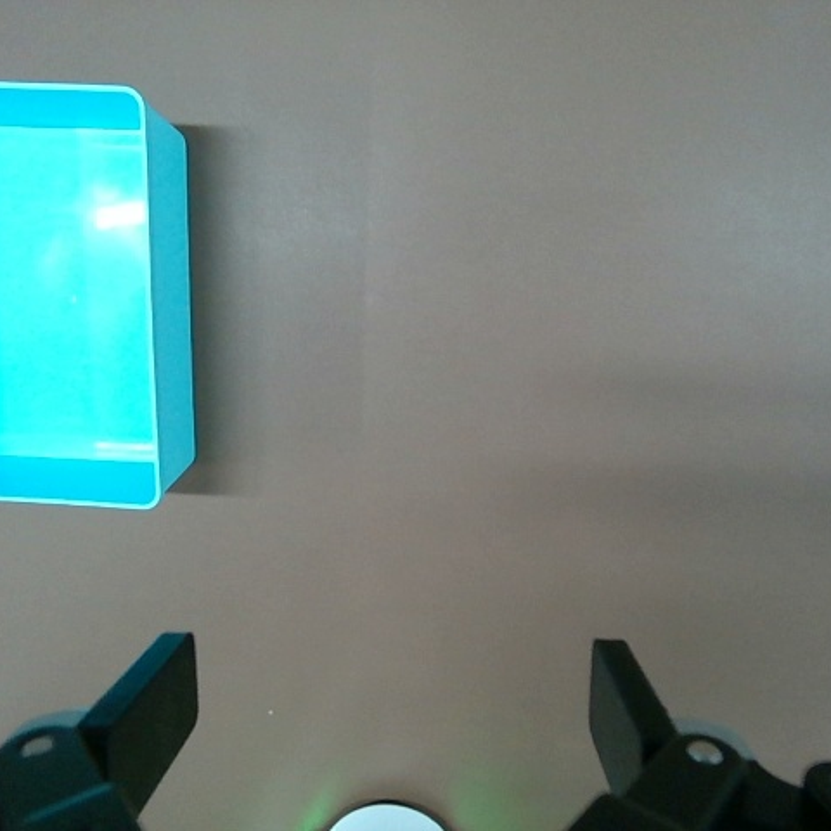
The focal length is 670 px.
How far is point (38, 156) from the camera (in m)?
0.587
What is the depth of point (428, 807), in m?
0.710
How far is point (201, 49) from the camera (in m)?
0.565
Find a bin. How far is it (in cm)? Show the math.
Location: (173, 312)
Opposite edges: (37, 83), (37, 501)
Span in pixels = 501 - 83 = 418 px
Actual span ≈ 32.8 cm
Depth = focal length · actual span / span in pixels = 670 · 32.8 / 418 = 52.6 cm
